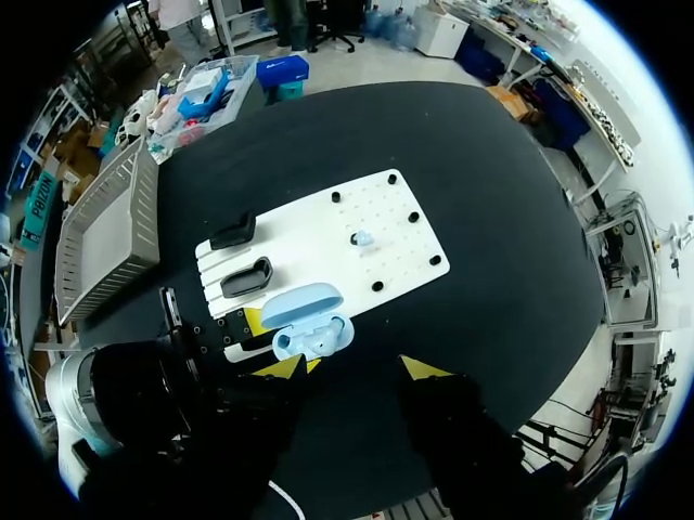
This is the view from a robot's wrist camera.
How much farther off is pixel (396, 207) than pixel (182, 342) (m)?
0.17
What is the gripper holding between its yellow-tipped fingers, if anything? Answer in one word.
Nothing
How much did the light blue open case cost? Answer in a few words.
Can't tell from the photo
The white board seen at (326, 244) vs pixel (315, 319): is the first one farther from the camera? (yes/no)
yes
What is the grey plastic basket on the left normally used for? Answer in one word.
Storage
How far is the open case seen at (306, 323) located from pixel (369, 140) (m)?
0.30
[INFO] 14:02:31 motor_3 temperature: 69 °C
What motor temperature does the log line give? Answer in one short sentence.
The log gives a motor temperature of 69 °C.
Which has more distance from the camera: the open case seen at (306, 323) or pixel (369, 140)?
pixel (369, 140)
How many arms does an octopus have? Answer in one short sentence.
An octopus has eight arms.
